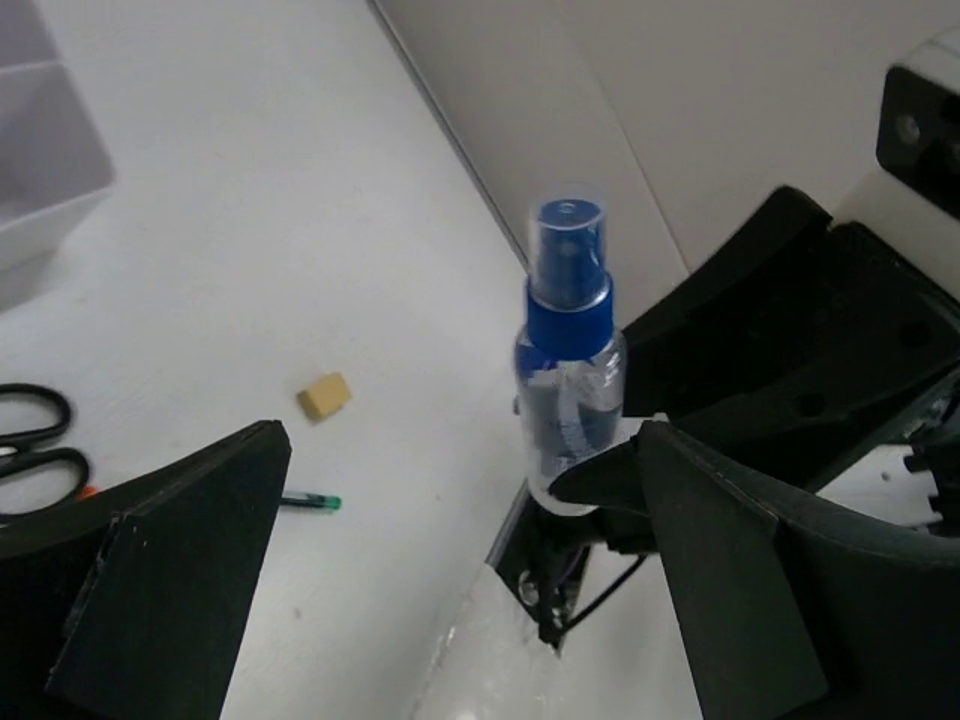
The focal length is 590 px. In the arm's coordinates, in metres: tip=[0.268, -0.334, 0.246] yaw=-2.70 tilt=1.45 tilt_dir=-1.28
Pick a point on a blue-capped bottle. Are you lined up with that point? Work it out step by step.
Blue-capped bottle: pixel (567, 351)
Where the gripper would land if lowered straight down: (109, 552)
Gap right in the image ≈ 0.005 m
Gap up in the image ≈ 0.014 m
Image right, in the arm's axes = (cos(yaw), sin(yaw)) = (cos(-2.70), sin(-2.70)) = (-0.904, -0.427)
Image up, in the arm's axes = (-sin(yaw), cos(yaw)) = (0.427, -0.904)
Move = gap right × image right + gap up × image up = 0.005 × (-0.904, -0.427) + 0.014 × (0.427, -0.904) = (0.001, -0.015) m
New position = tip + move = (0.268, -0.334) + (0.001, -0.015) = (0.269, -0.349) m
Length of the move = √(0.001² + (-0.015)²) = 0.015 m
Lined up (within 0.02 m)? 0.015 < 0.02, so yes
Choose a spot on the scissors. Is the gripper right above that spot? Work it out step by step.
Scissors: pixel (21, 456)
Where the gripper would land if lowered straight down: (109, 552)
Gap right in the image ≈ -0.049 m
Gap up in the image ≈ 0.035 m
Image right, in the arm's axes = (cos(yaw), sin(yaw)) = (cos(-2.70), sin(-2.70)) = (-0.904, -0.427)
Image up, in the arm's axes = (-sin(yaw), cos(yaw)) = (0.427, -0.904)
Move = gap right × image right + gap up × image up = -0.049 × (-0.904, -0.427) + 0.035 × (0.427, -0.904) = (0.059, -0.011) m
New position = tip + move = (0.268, -0.334) + (0.059, -0.011) = (0.327, -0.345) m
Length of the move = √(0.059² + (-0.011)²) = 0.060 m
Lined up (within 0.02 m)? 0.060 ≥ 0.02, so no
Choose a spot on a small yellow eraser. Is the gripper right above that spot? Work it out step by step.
Small yellow eraser: pixel (327, 393)
Where the gripper would land if lowered straight down: (109, 552)
Gap right in the image ≈ 0.104 m
Gap up in the image ≈ 0.119 m
Image right, in the arm's axes = (cos(yaw), sin(yaw)) = (cos(-2.70), sin(-2.70)) = (-0.904, -0.427)
Image up, in the arm's axes = (-sin(yaw), cos(yaw)) = (0.427, -0.904)
Move = gap right × image right + gap up × image up = 0.104 × (-0.904, -0.427) + 0.119 × (0.427, -0.904) = (-0.043, -0.152) m
New position = tip + move = (0.268, -0.334) + (-0.043, -0.152) = (0.225, -0.486) m
Length of the move = √((-0.043)² + (-0.152)²) = 0.158 m
Lined up (within 0.02 m)? 0.158 ≥ 0.02, so no
